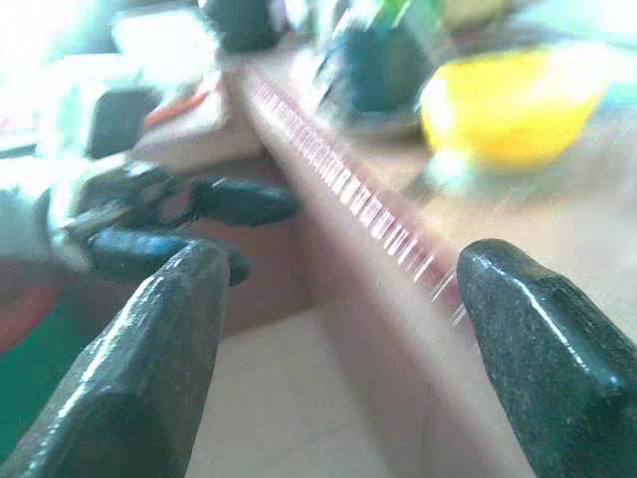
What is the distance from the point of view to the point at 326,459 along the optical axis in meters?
0.857

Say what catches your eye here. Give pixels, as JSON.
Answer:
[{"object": "bowl", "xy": [508, 105]}, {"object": "mug", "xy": [384, 65]}]

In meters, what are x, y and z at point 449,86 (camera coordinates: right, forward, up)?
(0.092, 0.281, 0.104)

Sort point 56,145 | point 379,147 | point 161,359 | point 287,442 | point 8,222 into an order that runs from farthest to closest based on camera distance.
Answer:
point 287,442, point 379,147, point 8,222, point 56,145, point 161,359

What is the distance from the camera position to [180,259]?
0.085 m

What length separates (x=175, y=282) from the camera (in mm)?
74

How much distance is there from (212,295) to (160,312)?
0.019 metres

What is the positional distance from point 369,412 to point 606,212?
80.6 centimetres

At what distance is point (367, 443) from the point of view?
2.856ft

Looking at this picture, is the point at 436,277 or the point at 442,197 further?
the point at 442,197

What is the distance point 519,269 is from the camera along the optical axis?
0.078 meters

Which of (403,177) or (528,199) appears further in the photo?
(403,177)

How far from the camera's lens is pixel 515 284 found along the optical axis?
0.244 ft

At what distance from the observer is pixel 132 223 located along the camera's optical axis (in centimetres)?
21.5

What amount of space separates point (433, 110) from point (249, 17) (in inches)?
30.76

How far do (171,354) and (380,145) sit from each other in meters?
0.326

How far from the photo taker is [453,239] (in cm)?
23.7

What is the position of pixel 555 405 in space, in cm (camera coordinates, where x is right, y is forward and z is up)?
(3.7, 6.3, -2.7)
